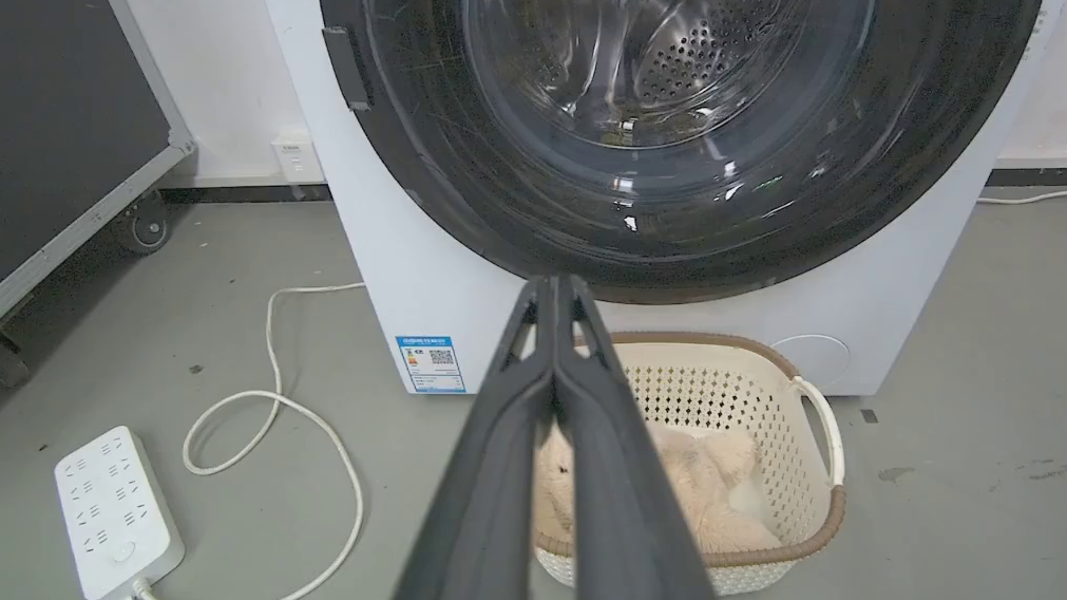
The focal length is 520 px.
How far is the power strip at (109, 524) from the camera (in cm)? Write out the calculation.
Actual size ≈ 10.8 cm
Edges: (70, 540), (165, 502)
Size in pixels = √((165 - 70)² + (540 - 502)²) = 102 px
Distance = focal length × actual size / size in pixels = 520 × 10.8 / 102 = 55.1 cm
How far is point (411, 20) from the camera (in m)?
0.380
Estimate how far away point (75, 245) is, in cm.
84.2
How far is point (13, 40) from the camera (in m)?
0.735
